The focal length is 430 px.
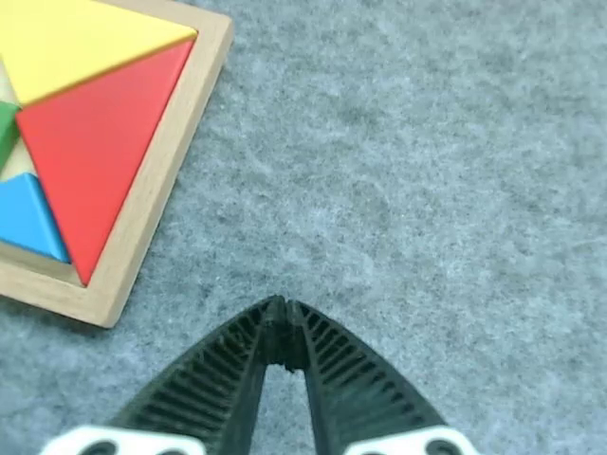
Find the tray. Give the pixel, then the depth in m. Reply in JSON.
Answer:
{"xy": [162, 190], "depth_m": 0.149}

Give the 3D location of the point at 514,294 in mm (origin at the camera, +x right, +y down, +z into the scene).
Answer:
(70, 23, 149)

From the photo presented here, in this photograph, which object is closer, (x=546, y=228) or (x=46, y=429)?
(x=46, y=429)

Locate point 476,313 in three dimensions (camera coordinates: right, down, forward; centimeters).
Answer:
(5.6, 2.9, 14.8)

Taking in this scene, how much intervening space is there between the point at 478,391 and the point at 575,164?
3.60 inches

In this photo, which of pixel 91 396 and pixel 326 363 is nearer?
pixel 326 363

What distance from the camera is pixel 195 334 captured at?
0.144 metres

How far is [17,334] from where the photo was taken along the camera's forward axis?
0.464 ft

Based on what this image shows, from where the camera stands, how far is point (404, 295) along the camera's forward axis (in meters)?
0.148

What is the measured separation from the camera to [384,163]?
15.9cm

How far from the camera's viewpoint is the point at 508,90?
0.549 feet

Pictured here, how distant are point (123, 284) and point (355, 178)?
87 millimetres

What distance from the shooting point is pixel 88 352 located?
14.1 centimetres

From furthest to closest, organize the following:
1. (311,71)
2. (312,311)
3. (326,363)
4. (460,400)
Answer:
(311,71) > (460,400) > (312,311) > (326,363)

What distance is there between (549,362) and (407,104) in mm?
104

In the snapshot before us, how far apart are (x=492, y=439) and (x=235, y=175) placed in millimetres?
124

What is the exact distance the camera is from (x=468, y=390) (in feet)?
0.465

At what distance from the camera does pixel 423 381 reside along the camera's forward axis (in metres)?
0.142
